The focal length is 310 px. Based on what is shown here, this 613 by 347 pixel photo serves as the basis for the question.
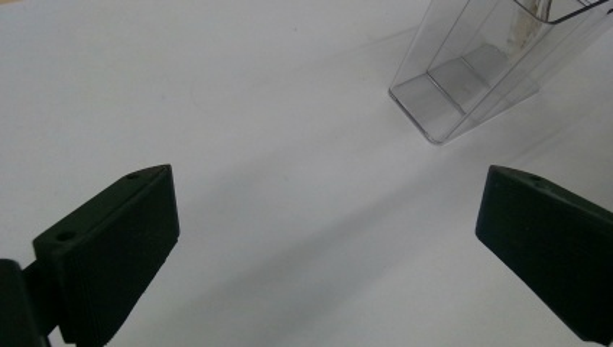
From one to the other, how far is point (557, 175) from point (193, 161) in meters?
0.26

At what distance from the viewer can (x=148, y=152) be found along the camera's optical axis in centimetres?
19.8

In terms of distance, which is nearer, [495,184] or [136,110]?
[495,184]

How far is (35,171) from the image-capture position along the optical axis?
18.5 cm

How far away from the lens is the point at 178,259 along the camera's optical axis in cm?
17.0

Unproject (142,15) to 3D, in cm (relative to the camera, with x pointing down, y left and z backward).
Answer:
(-12.9, 13.3, -25.2)

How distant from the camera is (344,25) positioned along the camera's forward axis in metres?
0.27

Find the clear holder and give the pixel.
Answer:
(470, 80)

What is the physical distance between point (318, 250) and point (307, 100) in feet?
0.36

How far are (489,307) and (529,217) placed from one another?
130 mm

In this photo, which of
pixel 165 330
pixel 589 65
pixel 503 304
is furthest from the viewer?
pixel 589 65

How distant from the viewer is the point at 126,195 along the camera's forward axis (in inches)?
2.90

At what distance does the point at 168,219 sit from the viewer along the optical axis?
8.7 centimetres

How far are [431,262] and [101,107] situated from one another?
0.23 meters

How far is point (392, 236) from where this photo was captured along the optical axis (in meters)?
0.19

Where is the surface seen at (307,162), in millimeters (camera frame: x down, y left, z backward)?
(-7, 0, -207)

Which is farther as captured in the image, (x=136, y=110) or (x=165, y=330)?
(x=136, y=110)

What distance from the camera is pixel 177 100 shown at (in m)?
0.22
